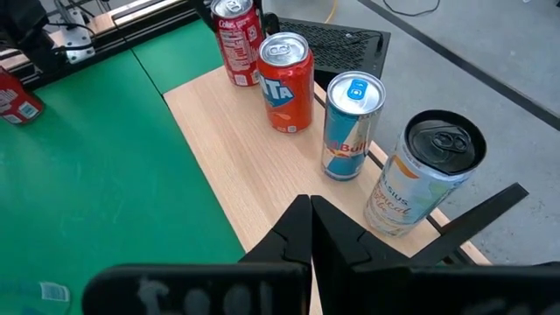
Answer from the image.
### what move in the camera's directions, left/right, up/down and forward/back, gets the blue can at (356,88) to where the red can at (284,64) is? In inches, please.
left 2.6 in, then up 1.5 in, then forward 1.8 in

### Fingers open to 1.8 in. Is the red can at (284,64) narrow enough for them?
no

### Does the blue can at (356,88) measure less than 3.1 in in width?
yes

